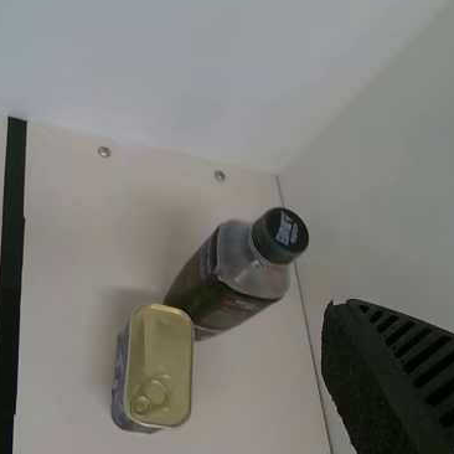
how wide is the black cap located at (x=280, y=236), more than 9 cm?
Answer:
nope
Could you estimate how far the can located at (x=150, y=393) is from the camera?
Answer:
approximately 38 cm
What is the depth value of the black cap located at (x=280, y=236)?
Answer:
approximately 34 cm
